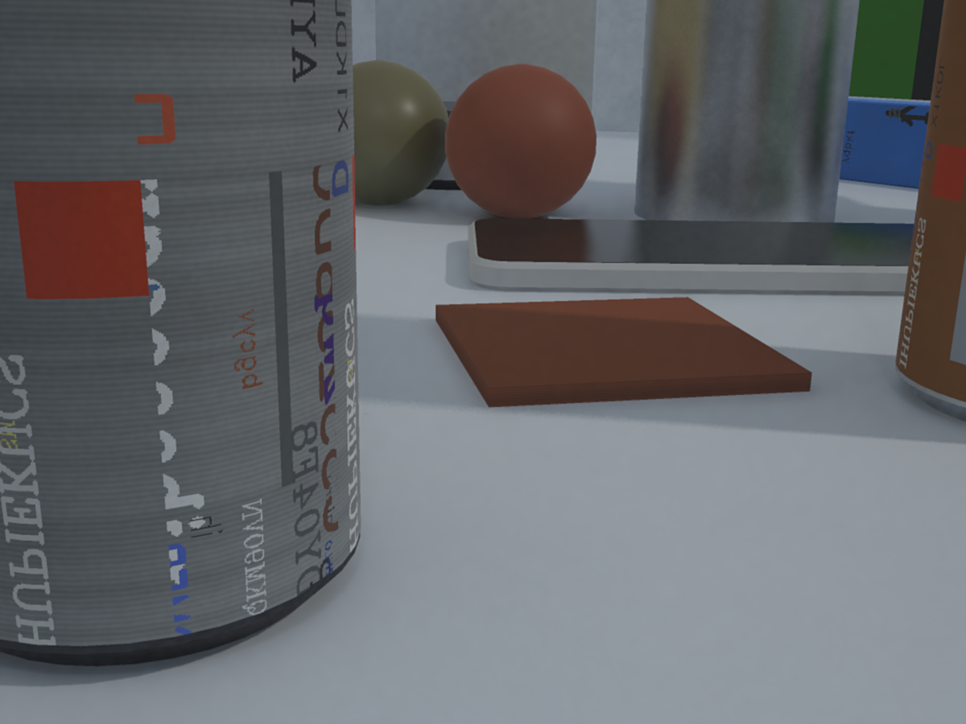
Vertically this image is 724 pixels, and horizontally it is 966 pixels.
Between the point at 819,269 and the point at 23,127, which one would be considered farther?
the point at 819,269

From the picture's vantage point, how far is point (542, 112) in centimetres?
37.0

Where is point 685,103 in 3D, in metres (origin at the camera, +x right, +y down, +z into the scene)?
(0.073, -0.093, 0.381)

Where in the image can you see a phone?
[689,257]

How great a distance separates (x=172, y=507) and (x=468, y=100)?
297 mm

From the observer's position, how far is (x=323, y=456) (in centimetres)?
11.8

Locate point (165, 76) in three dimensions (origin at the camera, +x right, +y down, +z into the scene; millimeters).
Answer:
(-28, -26, 94)

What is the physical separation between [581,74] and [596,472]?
1.729 metres

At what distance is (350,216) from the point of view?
0.391 ft

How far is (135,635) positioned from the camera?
0.108 meters

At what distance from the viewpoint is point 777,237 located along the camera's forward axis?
0.326 m

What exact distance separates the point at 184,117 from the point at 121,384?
26mm

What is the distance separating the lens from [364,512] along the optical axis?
15.1cm

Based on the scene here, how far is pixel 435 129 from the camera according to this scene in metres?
0.409

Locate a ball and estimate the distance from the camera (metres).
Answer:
(395,132), 0.399 metres

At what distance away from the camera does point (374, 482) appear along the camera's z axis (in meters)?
0.161

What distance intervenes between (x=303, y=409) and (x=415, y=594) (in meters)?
0.030

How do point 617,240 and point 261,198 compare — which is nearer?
point 261,198

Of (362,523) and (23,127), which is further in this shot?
(362,523)
